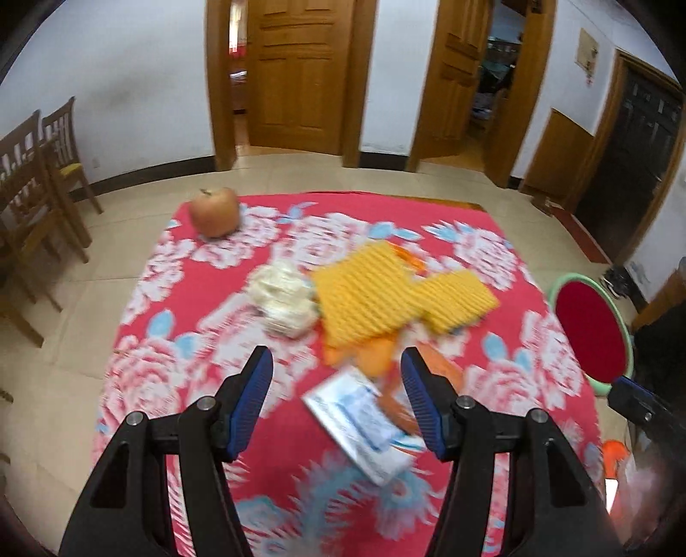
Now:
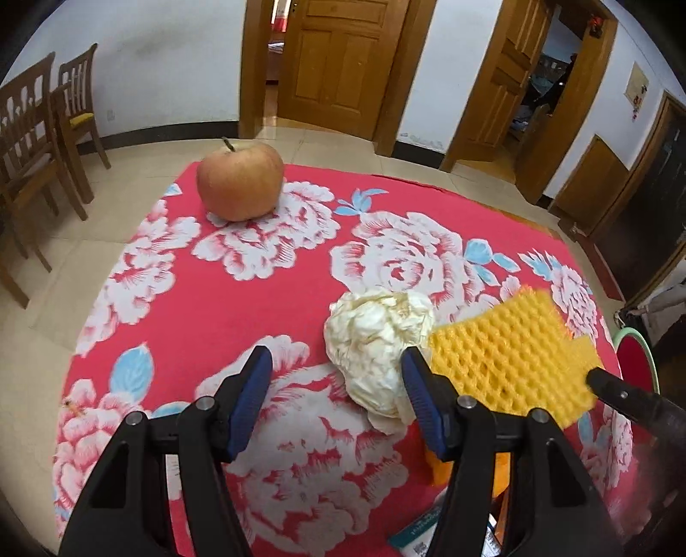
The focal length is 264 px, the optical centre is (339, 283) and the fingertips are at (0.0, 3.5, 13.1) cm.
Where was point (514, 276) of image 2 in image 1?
[413, 242]
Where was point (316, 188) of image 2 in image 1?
[265, 209]
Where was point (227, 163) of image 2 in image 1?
[204, 202]
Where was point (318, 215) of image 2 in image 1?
[265, 226]
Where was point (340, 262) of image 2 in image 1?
[277, 251]
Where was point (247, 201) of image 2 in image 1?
[219, 224]
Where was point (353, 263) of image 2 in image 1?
[286, 250]
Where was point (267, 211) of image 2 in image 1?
[233, 229]
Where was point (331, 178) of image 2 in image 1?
[276, 200]
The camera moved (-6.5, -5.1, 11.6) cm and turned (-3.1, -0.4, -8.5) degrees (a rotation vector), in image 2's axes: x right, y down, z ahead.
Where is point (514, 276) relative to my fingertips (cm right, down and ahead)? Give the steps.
In image 1: (413, 242)
Lens distortion: too large to triangulate
Depth by eye: about 22.3 cm
Right of the camera: about 17.6 cm
Down from the camera: about -0.8 cm
From the fingertips = (right, down, depth) - fingertips = (17.6, -0.8, 22.3) - (0.0, 3.5, 13.1) = (17.6, -4.3, 9.2) cm
Would the fingertips close on that exact spot? no
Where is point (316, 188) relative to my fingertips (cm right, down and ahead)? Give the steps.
In image 1: (265, 209)
Lens distortion: too large to triangulate
Depth by eye: about 25.0 cm
Right of the camera: about -2.3 cm
Down from the camera: about -9.5 cm
From the fingertips = (right, down, depth) - fingertips = (-2.3, -9.5, 25.0) - (0.0, 3.5, 13.1) = (-2.3, -13.0, 11.9) cm
Would the fingertips close on that exact spot? no
